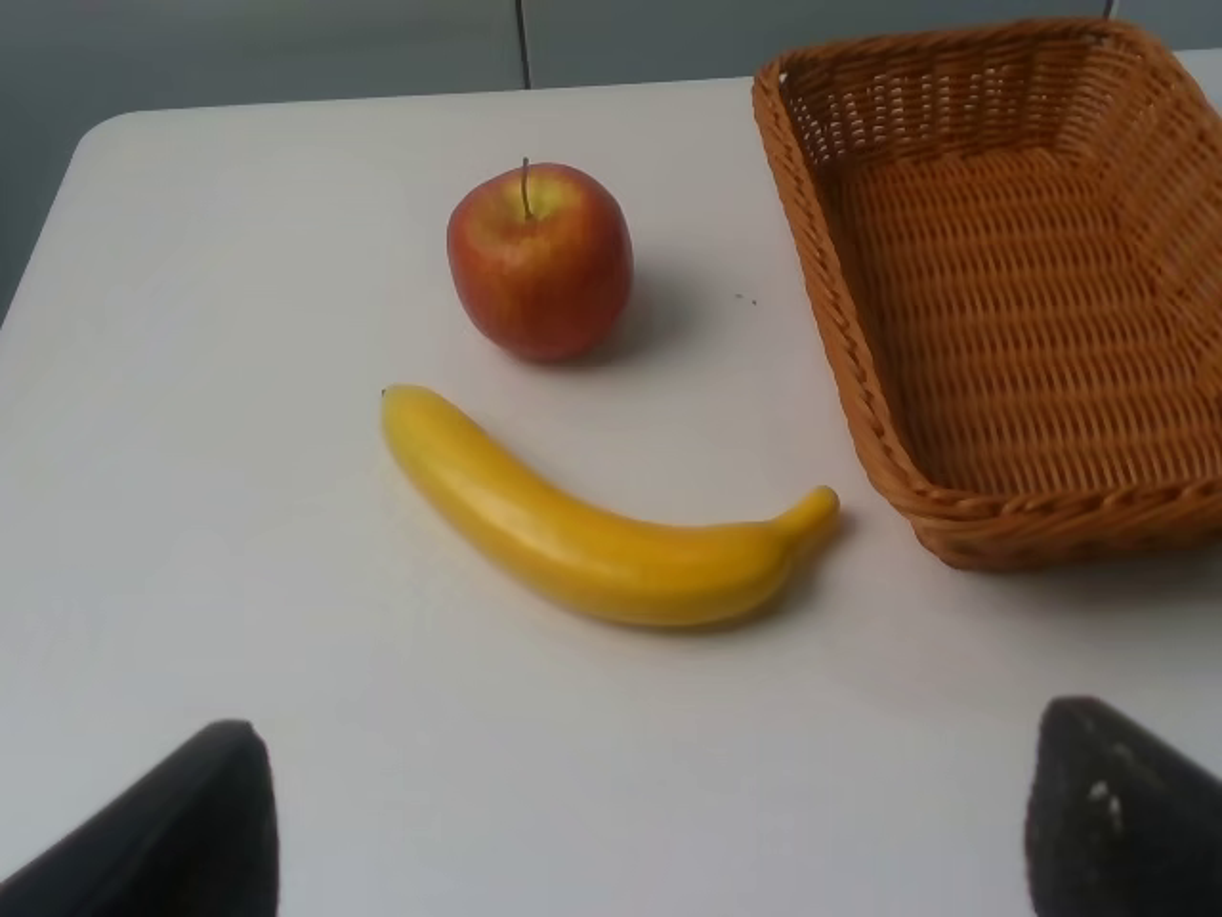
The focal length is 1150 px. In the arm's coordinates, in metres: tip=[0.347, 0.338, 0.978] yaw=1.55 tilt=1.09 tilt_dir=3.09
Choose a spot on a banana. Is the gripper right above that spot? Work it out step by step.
Banana: pixel (594, 526)
Going straight down, the gripper lands: below the picture
Offset right in the picture ~ 0.002 m
Offset up in the picture ~ 0.196 m
Picture right, in the arm's axes = (cos(yaw), sin(yaw)) = (cos(1.55), sin(1.55)) = (0.021, 1.000)
Picture up, in the arm's axes = (-sin(yaw), cos(yaw)) = (-1.000, 0.021)
Move = offset right * picture right + offset up * picture up = 0.002 * (0.021, 1.000) + 0.196 * (-1.000, 0.021) = (-0.196, 0.006) m
New position = tip + move = (0.347, 0.338) + (-0.196, 0.006) = (0.151, 0.344) m
Length of the move = sqrt((-0.196)**2 + 0.006**2) = 0.196 m
Lined up (within 0.02 m)? 0.196 >= 0.02, so no
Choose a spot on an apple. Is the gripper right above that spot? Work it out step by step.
Apple: pixel (541, 260)
Going straight down, the gripper lands: below the picture
Offset right in the picture ~ -0.021 m
Offset up in the picture ~ 0.306 m
Picture right, in the arm's axes = (cos(yaw), sin(yaw)) = (cos(1.55), sin(1.55)) = (0.021, 1.000)
Picture up, in the arm's axes = (-sin(yaw), cos(yaw)) = (-1.000, 0.021)
Move = offset right * picture right + offset up * picture up = -0.021 * (0.021, 1.000) + 0.306 * (-1.000, 0.021) = (-0.306, -0.015) m
New position = tip + move = (0.347, 0.338) + (-0.306, -0.015) = (0.041, 0.323) m
Length of the move = sqrt((-0.306)**2 + (-0.015)**2) = 0.306 m
Lined up (within 0.02 m)? 0.306 >= 0.02, so no
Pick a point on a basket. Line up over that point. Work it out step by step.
Basket: pixel (825, 285)
Going straight down, the gripper lands: below the picture
Offset right in the picture ~ 0.090 m
Offset up in the picture ~ 0.286 m
Picture right, in the arm's axes = (cos(yaw), sin(yaw)) = (cos(1.55), sin(1.55)) = (0.021, 1.000)
Picture up, in the arm's axes = (-sin(yaw), cos(yaw)) = (-1.000, 0.021)
Move = offset right * picture right + offset up * picture up = 0.090 * (0.021, 1.000) + 0.286 * (-1.000, 0.021) = (-0.284, 0.096) m
New position = tip + move = (0.347, 0.338) + (-0.284, 0.096) = (0.063, 0.434) m
Length of the move = sqrt((-0.284)**2 + 0.096**2) = 0.300 m
Lined up before the move (within 0.02 m)? 0.300 >= 0.02, so no
